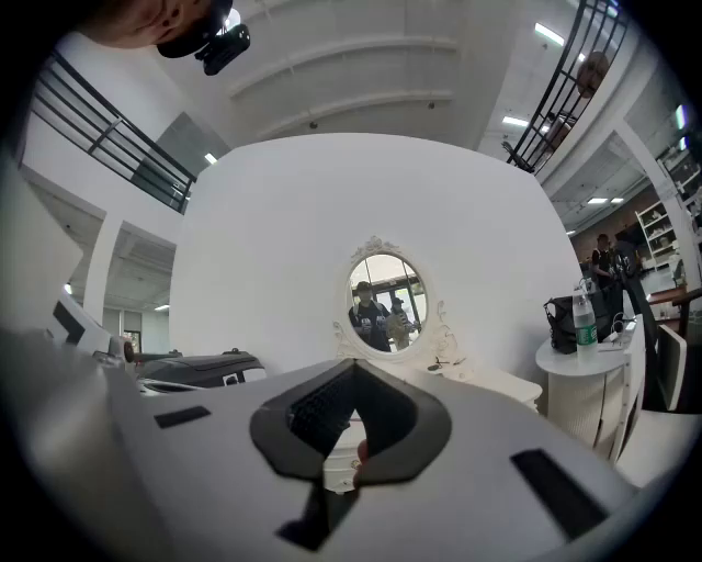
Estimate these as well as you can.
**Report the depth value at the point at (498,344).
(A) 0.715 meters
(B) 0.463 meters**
(A) 0.715 meters

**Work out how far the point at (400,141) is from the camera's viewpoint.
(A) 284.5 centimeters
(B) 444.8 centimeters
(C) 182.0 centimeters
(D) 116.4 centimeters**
(D) 116.4 centimeters

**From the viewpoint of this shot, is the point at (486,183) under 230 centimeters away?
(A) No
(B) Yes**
(B) Yes

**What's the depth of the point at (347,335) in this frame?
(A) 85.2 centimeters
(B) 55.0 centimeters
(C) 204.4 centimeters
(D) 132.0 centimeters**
(A) 85.2 centimeters

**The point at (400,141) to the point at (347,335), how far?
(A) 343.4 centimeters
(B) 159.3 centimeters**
(B) 159.3 centimeters

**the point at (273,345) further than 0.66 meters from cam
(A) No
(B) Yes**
(B) Yes

